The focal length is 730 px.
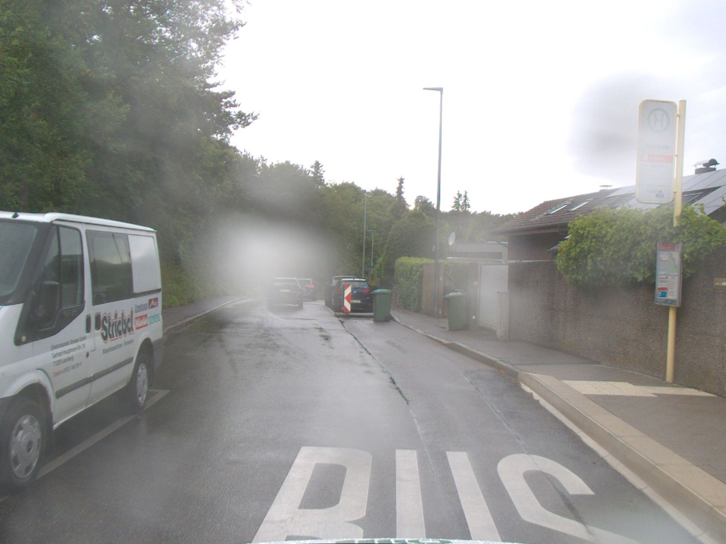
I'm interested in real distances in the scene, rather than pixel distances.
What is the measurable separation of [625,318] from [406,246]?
26.2 metres

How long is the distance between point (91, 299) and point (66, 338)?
2.00ft

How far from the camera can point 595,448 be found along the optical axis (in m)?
6.65

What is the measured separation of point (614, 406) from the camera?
25.7ft

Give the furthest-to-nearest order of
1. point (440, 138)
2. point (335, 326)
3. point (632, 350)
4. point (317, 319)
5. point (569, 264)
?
1. point (317, 319)
2. point (440, 138)
3. point (335, 326)
4. point (569, 264)
5. point (632, 350)

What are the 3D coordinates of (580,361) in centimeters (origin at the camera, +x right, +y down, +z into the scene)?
(367, 144, 1241)

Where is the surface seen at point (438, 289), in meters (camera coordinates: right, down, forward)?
(2.72, 0.61, 26.44)

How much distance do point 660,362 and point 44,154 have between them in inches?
381

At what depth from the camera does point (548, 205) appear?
137 feet

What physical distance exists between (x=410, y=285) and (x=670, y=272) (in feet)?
70.9

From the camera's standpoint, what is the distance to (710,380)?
30.9ft

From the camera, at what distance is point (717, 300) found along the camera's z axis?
30.5ft

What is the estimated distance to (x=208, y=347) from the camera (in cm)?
1556

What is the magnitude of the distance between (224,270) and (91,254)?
164 feet

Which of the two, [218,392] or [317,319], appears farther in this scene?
[317,319]

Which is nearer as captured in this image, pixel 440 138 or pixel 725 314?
pixel 725 314

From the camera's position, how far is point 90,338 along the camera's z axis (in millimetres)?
6157

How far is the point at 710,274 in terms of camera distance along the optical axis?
373 inches

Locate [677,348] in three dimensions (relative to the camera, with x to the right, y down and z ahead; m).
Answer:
(4.26, 0.99, 9.98)

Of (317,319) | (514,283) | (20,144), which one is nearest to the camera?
(20,144)

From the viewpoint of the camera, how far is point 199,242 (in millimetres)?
41859

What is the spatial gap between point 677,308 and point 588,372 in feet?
5.23

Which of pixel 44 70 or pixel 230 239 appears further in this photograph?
pixel 230 239
